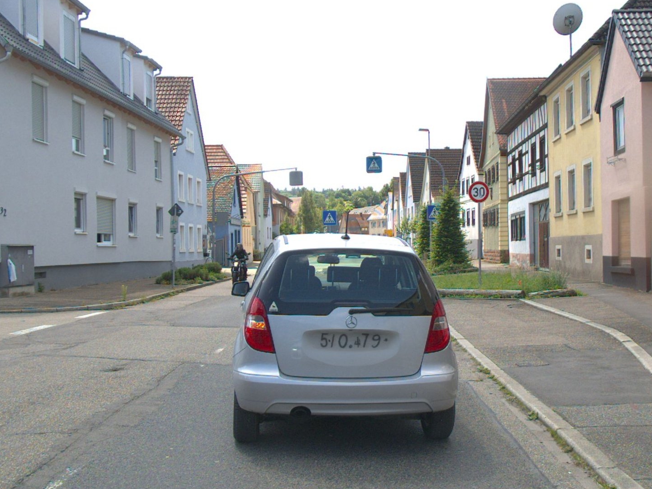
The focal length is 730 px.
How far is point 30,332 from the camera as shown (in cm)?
1343

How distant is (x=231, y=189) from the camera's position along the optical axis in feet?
170

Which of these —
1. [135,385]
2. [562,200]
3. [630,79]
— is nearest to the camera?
[135,385]

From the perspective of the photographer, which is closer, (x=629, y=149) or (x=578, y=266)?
(x=629, y=149)

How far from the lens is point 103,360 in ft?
32.1

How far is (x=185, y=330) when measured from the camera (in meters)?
13.3

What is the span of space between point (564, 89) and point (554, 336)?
17765mm

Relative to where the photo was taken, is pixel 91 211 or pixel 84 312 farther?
pixel 91 211

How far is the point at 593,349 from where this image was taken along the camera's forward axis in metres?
10.1

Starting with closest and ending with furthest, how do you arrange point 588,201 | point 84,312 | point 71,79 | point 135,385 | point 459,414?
point 459,414 < point 135,385 < point 84,312 < point 71,79 < point 588,201

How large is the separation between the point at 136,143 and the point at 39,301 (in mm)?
12776

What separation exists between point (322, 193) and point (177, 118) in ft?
27.5

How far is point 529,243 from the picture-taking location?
34192 millimetres

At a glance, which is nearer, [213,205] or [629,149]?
[629,149]

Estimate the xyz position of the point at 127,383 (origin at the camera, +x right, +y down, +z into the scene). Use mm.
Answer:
(-2171, 1453, 8079)

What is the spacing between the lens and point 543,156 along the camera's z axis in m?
31.4

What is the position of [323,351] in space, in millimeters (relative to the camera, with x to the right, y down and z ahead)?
(-16, 746, 5355)

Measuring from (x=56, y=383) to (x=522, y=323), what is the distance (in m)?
8.45

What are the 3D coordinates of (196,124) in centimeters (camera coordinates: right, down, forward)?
(-733, -651, 4192)

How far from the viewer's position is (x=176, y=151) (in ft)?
120

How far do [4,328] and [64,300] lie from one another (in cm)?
578

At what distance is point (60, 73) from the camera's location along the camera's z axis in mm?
22424

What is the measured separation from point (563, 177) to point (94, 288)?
17.5 meters
